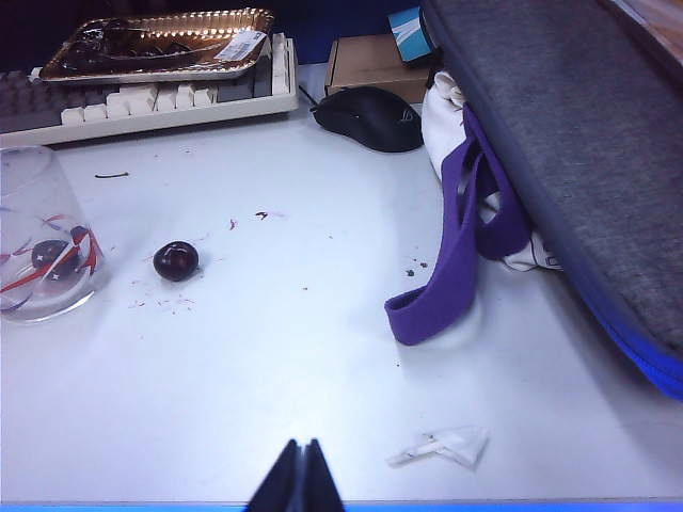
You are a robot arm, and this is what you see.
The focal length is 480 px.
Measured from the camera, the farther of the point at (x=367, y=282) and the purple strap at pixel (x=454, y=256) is the point at (x=367, y=282).
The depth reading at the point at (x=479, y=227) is 30 centimetres.
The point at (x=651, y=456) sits 21 centimetres from the camera.
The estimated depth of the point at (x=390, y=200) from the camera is 39 centimetres.
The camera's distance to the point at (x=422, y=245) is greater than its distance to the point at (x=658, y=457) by 13 centimetres.
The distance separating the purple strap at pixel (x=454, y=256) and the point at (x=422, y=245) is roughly 8 centimetres.
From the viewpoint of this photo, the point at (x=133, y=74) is 50 centimetres away.
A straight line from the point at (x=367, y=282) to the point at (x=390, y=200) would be 10 centimetres long.
